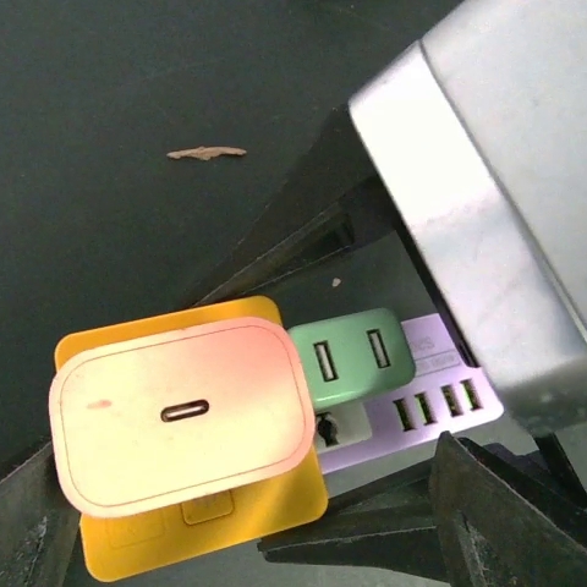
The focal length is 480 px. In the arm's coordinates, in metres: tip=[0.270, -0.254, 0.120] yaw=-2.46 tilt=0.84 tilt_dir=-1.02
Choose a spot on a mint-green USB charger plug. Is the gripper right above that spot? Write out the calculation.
Mint-green USB charger plug: pixel (356, 357)
Spot straight below the gripper: (258, 462)
Offset right in the picture ≈ 0.035 m
Offset up in the picture ≈ 0.032 m
Picture right, in the arm's axes = (cos(yaw), sin(yaw)) = (cos(-2.46), sin(-2.46)) = (-0.777, -0.630)
Picture up, in the arm's axes = (-sin(yaw), cos(yaw)) = (0.630, -0.777)
Move = offset right * picture right + offset up * picture up = 0.035 * (-0.777, -0.630) + 0.032 * (0.630, -0.777) = (-0.007, -0.047) m
Target = tip + move = (0.270, -0.254) + (-0.007, -0.047) = (0.263, -0.301) m
Distance to move = sqrt((-0.007)^2 + (-0.047)^2) = 0.048 m
Lined up (within 0.02 m)? 0.048 >= 0.02, so no
